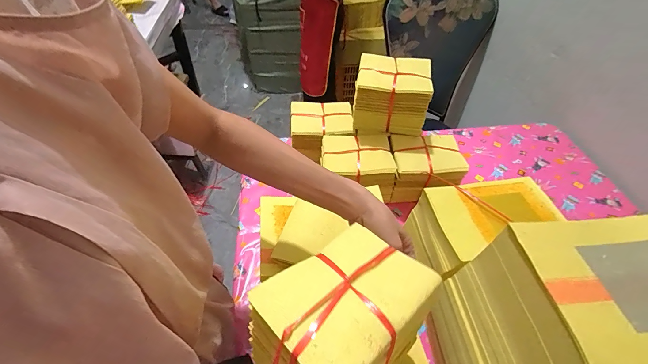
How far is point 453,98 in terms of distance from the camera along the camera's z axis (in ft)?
4.578

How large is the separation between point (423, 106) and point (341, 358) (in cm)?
55.0

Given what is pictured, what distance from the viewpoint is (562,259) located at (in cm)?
32.5

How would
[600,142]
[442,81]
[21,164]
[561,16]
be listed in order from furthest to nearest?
[442,81]
[600,142]
[561,16]
[21,164]

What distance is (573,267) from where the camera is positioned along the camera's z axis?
0.321 meters

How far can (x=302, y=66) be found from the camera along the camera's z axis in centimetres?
170.4

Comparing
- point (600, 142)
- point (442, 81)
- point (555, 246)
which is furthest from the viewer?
point (442, 81)

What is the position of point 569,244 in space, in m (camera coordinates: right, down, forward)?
(0.272, 0.070, 0.339)

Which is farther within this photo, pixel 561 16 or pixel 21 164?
pixel 561 16

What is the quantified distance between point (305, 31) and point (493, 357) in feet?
5.379

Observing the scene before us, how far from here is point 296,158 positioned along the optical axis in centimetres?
39.6

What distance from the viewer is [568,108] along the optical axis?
3.531ft

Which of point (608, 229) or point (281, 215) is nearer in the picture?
point (608, 229)

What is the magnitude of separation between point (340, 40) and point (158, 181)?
167.0 cm

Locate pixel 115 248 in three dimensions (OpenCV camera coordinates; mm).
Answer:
(-133, 43, 195)

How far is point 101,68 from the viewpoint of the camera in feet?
0.701

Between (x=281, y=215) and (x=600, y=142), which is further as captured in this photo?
(x=600, y=142)

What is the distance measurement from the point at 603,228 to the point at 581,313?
0.411 ft

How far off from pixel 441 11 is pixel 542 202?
922 millimetres

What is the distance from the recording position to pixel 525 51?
1.089 meters

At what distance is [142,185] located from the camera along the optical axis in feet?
0.870

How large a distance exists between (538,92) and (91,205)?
1373 millimetres

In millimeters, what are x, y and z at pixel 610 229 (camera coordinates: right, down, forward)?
(331, 55, 353)
